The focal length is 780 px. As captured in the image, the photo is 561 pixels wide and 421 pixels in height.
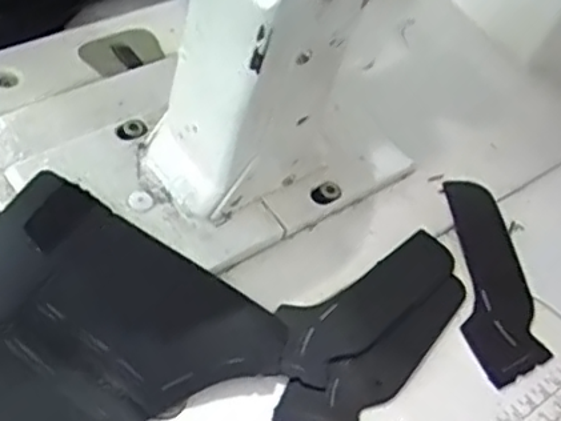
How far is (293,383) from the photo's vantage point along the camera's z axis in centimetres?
35.1

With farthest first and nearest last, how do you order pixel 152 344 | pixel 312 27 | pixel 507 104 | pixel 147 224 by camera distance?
pixel 507 104, pixel 147 224, pixel 152 344, pixel 312 27

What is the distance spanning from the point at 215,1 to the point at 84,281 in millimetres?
135

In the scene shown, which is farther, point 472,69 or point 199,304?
point 472,69

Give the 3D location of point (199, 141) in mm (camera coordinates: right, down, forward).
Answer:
(-38, -32, 364)

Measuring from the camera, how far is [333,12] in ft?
1.015

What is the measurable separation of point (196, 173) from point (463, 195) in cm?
16.6

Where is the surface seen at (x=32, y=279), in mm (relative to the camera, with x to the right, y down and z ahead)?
(-110, 31, 342)

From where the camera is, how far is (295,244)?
15.79 inches

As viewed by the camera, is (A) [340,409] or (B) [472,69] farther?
(B) [472,69]

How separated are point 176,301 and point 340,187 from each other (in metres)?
0.120

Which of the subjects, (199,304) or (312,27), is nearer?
(312,27)

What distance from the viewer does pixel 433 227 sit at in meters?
0.432

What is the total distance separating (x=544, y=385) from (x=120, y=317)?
20.4 cm

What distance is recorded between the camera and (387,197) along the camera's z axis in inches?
17.12

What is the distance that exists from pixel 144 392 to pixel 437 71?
30.3 cm

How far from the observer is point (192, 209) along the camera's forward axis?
0.381 meters

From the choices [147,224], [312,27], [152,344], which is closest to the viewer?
[312,27]

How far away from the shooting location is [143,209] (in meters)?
0.381

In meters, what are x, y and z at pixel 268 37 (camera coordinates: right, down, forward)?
(-0.005, -0.066, 0.298)

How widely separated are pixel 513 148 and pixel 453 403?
192 mm

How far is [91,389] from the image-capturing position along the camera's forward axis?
32.3cm

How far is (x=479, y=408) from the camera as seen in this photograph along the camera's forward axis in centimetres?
36.3
